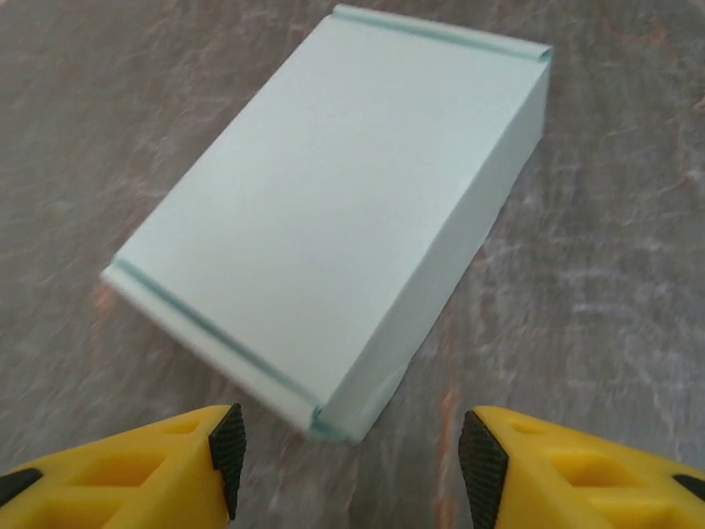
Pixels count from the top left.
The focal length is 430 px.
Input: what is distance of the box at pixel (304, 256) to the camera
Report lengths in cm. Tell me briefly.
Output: The range from the camera to the box at pixel (304, 256) is 13.7cm.
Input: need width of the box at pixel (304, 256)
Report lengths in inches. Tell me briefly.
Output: The estimated width of the box at pixel (304, 256) is 4.3in.
